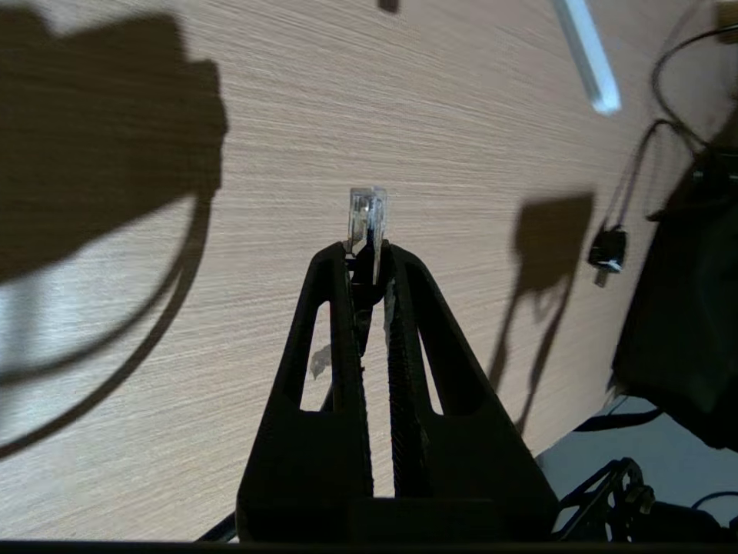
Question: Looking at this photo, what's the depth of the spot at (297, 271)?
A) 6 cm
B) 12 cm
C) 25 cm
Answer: C)

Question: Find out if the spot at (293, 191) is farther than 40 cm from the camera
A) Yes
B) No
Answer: B)

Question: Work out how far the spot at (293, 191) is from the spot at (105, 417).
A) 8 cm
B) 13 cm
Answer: B)

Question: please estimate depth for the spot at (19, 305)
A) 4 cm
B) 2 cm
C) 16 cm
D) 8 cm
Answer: C)

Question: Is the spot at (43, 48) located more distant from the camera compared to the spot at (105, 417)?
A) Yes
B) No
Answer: B)

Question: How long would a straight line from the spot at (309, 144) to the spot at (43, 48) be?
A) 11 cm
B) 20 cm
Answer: A)

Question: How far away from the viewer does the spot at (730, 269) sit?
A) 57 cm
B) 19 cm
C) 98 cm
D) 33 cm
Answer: A)

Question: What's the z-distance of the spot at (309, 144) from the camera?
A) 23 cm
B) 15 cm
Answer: A)

